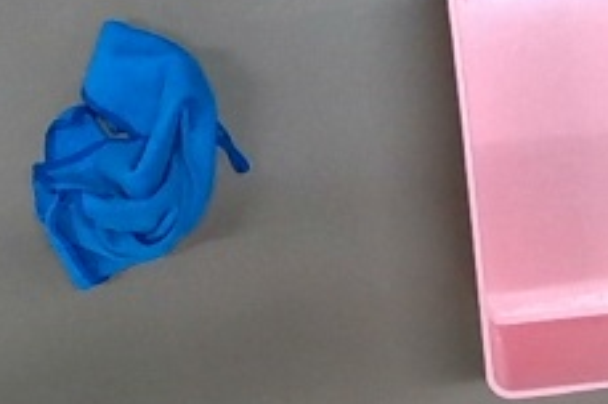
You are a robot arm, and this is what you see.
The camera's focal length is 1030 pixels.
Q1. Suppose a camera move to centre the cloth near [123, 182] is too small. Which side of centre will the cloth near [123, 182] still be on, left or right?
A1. left

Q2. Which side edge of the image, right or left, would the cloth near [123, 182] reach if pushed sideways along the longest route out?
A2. right

